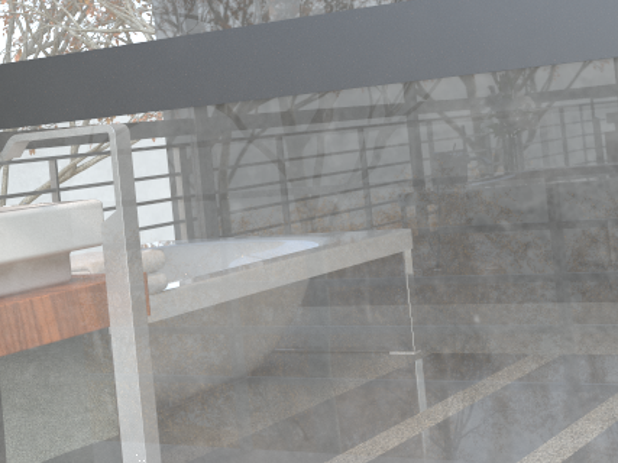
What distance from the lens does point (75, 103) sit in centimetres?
176

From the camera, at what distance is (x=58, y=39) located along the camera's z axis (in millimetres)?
12603

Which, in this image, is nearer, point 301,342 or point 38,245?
point 301,342

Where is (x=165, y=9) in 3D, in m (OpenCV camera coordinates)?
(-0.70, -1.08, 6.20)

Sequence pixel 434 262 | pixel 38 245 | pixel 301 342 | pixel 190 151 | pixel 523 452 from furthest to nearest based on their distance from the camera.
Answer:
pixel 190 151 > pixel 38 245 > pixel 523 452 > pixel 434 262 > pixel 301 342

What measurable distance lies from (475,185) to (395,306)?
742 mm

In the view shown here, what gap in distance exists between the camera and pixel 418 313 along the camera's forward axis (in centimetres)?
69

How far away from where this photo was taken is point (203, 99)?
5.41 ft

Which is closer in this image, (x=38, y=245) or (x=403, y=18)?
(x=403, y=18)

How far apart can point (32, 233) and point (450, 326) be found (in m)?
2.12

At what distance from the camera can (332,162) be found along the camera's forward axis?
4.45 ft

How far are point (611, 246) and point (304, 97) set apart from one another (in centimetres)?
48

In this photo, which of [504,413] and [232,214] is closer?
[232,214]

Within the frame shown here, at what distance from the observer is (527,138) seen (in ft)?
6.00

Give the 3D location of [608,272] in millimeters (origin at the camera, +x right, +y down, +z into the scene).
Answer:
(389, 53, 1675)

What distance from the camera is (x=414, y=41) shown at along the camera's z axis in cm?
148

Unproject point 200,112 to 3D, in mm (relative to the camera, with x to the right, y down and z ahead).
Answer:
(-175, -193, 2062)

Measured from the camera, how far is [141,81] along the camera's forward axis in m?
1.70

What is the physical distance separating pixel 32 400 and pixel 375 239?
157cm

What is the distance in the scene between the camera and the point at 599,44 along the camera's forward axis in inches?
53.6

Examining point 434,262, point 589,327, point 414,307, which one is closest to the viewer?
point 434,262

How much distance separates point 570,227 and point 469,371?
0.86ft

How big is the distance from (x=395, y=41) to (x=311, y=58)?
0.12m
